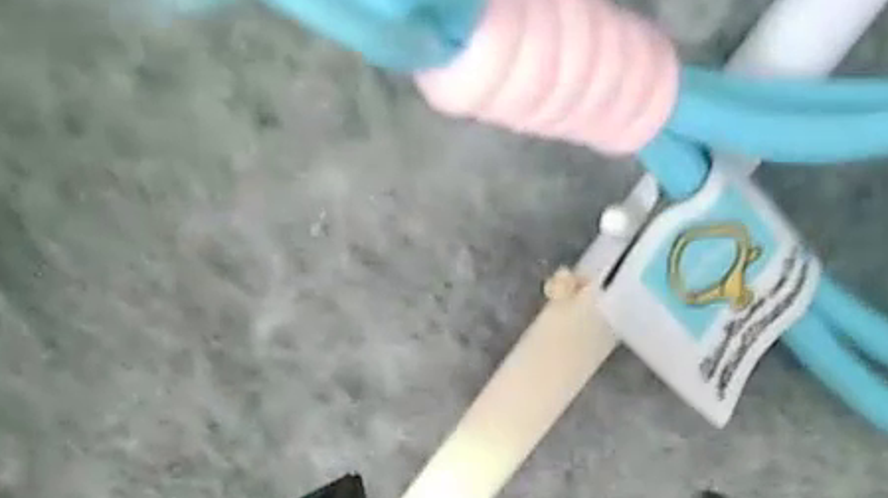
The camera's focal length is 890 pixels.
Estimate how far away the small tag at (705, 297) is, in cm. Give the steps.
Physical size ≈ 2.8 cm
Opposite edges: (654, 370), (773, 202)
Size in pixels = √((773 − 654)² + (370 − 202)²) = 206 px
Distance from the camera = focal length × physical size / size in pixels = 890 × 2.8 / 206 = 12.1 cm
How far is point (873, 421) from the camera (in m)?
0.145
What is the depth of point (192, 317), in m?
0.144
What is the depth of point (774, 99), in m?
0.110
